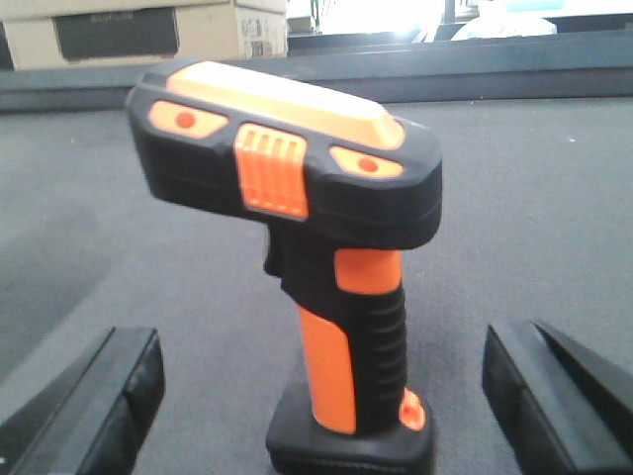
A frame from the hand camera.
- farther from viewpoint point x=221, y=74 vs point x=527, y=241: Point x=527, y=241
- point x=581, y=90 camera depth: 27.7 in
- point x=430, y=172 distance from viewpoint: 6.3 in
